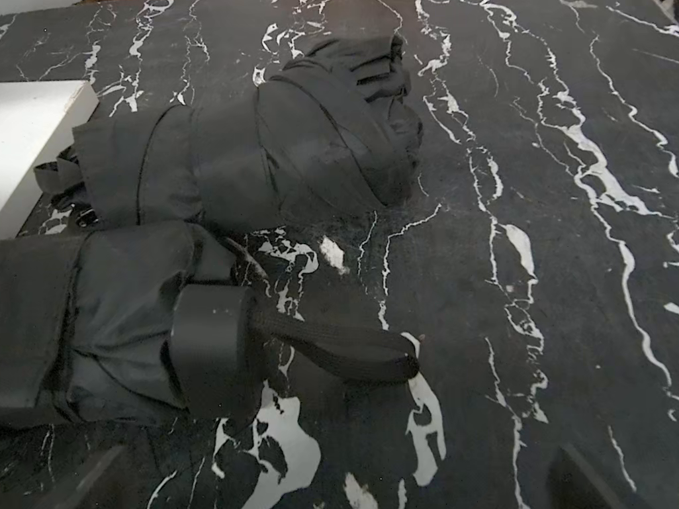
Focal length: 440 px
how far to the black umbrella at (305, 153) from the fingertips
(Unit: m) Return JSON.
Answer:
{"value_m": 0.118}
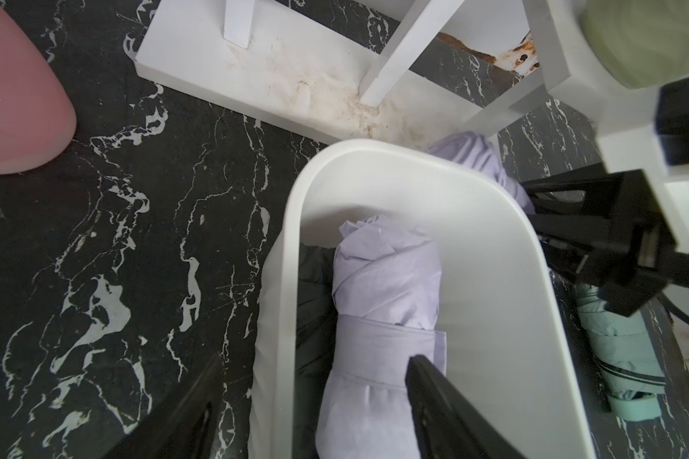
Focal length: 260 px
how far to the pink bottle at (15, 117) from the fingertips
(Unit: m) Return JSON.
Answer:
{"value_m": 0.216}
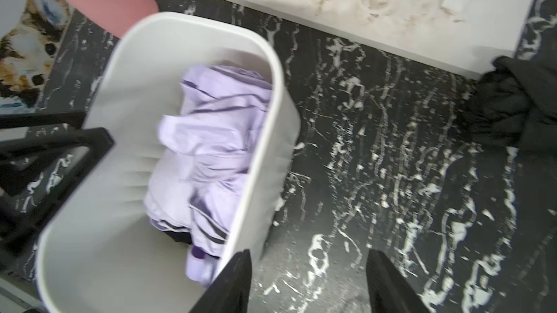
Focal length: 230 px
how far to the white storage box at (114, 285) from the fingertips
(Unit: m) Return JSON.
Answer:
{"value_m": 0.235}
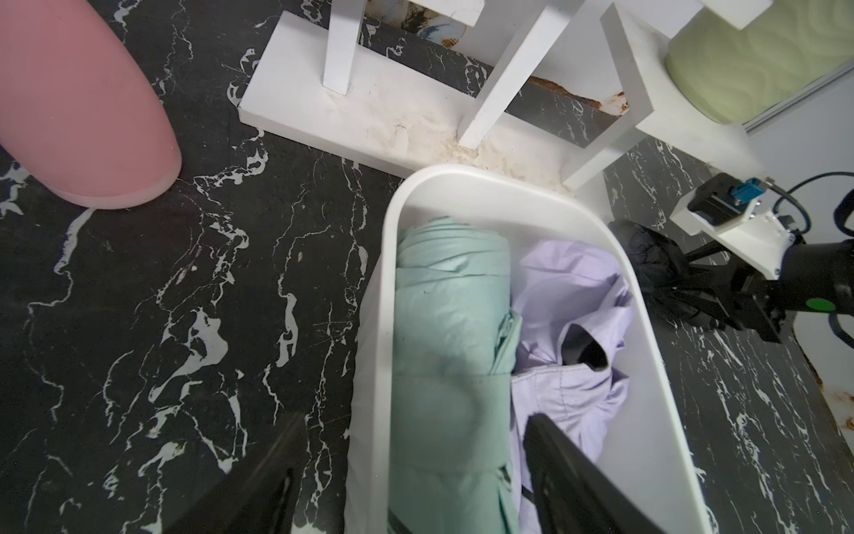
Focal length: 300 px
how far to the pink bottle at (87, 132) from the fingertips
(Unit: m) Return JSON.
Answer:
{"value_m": 0.225}
